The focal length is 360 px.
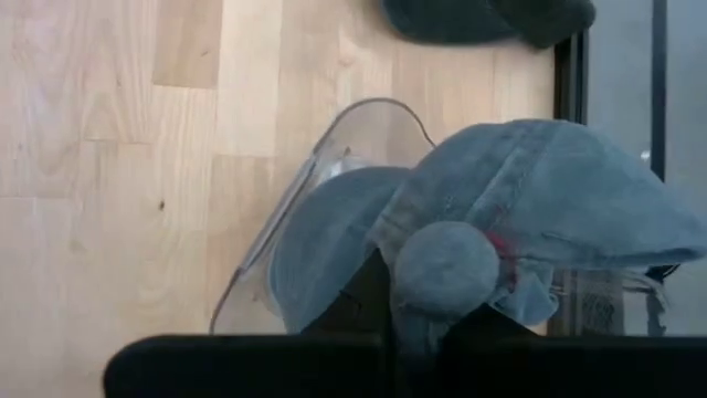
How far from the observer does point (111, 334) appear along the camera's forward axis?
0.26 meters

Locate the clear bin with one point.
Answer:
(289, 226)

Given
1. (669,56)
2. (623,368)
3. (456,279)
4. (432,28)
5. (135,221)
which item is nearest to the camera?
(623,368)

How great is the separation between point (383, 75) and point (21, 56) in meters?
0.27

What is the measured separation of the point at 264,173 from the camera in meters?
0.29

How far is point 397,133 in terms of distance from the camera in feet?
1.02

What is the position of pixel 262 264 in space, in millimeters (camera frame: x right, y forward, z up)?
(-73, 285, -50)

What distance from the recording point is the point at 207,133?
282mm

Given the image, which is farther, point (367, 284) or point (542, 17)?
point (542, 17)

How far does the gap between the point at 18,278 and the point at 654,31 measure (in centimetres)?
61.4

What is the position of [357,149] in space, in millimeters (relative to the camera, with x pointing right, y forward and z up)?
(3, 304, 44)

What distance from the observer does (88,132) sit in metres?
0.27

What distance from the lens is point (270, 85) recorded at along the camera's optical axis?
0.29 m

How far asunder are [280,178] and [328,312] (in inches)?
9.24

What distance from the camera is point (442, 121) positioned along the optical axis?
1.049 feet

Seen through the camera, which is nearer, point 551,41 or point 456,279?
point 456,279

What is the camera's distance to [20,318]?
0.25 meters

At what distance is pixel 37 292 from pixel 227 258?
0.435 feet
